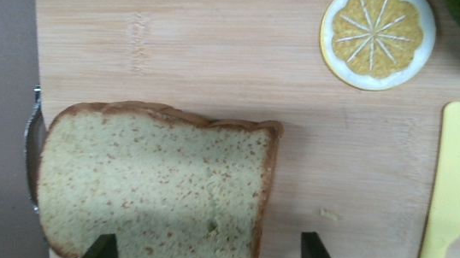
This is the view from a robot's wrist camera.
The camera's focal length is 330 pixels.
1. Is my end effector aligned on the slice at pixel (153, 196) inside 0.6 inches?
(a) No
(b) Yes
(a) No
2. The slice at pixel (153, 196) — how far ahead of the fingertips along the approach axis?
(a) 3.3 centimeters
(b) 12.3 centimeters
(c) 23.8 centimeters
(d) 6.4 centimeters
(a) 3.3 centimeters
